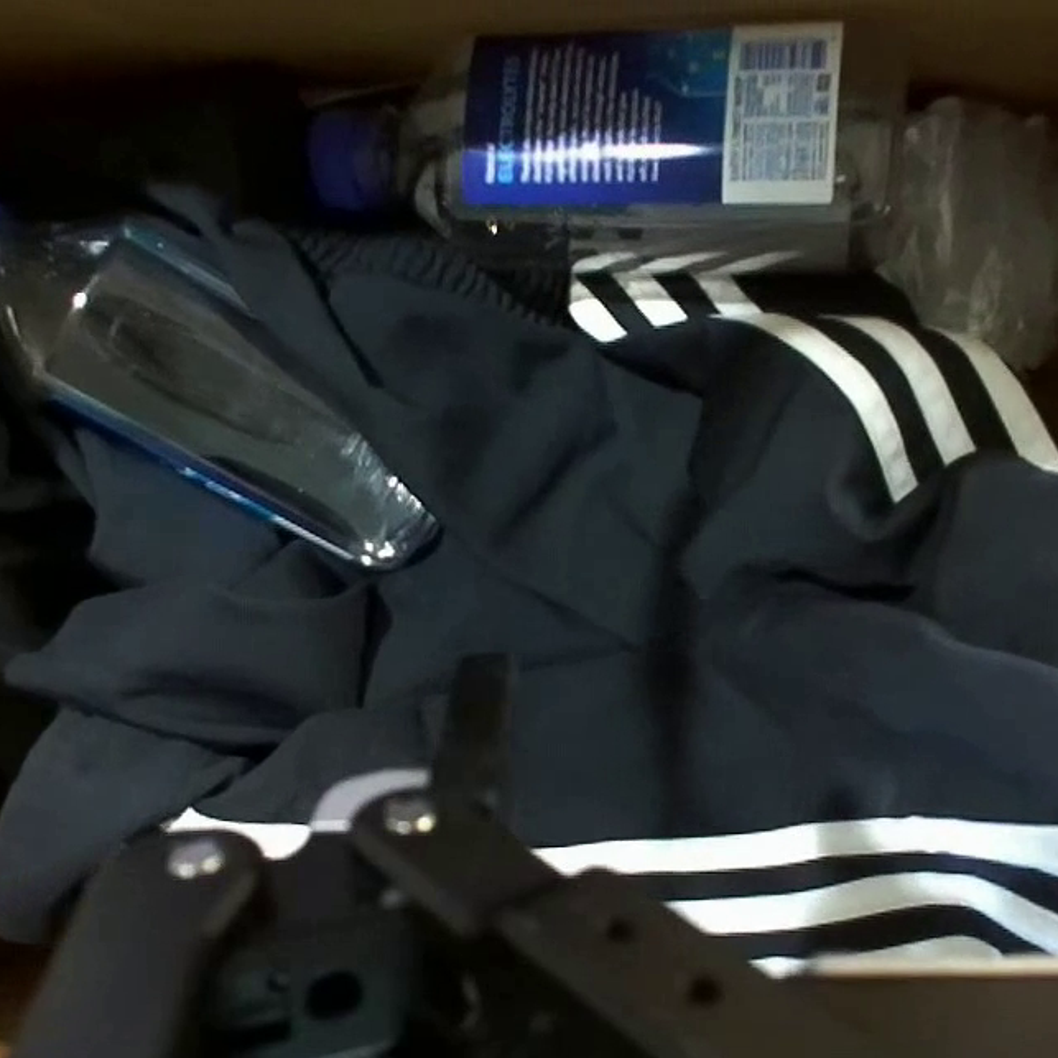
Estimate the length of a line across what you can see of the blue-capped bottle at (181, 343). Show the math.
Actual span: about 5.9 cm
Endpoints: (129, 445), (217, 275)
Span in the image = sqrt((217 - 129)^2 + (445 - 275)^2) = 191 px
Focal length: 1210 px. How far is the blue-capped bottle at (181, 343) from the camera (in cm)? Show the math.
Depth = focal length * actual span / span in the image = 1210 * 5.9 / 191 = 37.4 cm
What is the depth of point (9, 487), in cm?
36.6
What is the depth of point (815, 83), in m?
0.320
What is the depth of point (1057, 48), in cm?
35.6
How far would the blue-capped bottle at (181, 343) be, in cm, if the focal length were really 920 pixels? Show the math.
Depth = focal length * actual span / span in the image = 920 * 5.9 / 191 = 28.4 cm
